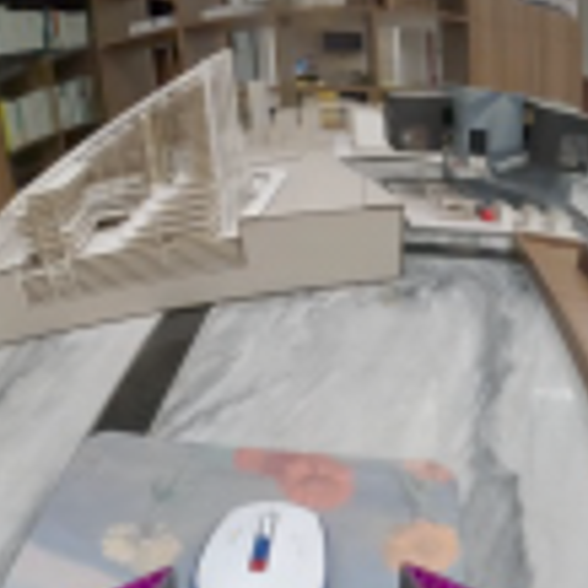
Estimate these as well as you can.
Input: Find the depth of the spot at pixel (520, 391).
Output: 33.8 cm
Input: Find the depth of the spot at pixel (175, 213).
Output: 45.3 cm
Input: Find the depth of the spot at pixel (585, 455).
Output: 27.1 cm
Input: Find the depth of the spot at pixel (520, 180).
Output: 64.9 cm
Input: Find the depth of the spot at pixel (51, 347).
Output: 43.5 cm
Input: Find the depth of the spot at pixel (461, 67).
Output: 252.2 cm
